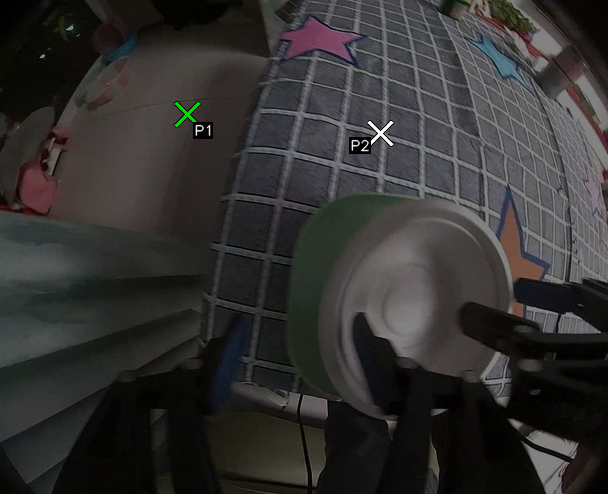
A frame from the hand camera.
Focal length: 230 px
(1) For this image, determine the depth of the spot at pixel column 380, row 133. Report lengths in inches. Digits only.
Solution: 8.7
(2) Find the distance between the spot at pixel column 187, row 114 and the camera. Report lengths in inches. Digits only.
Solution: 31.1
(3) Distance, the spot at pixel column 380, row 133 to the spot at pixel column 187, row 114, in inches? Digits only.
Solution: 37.1
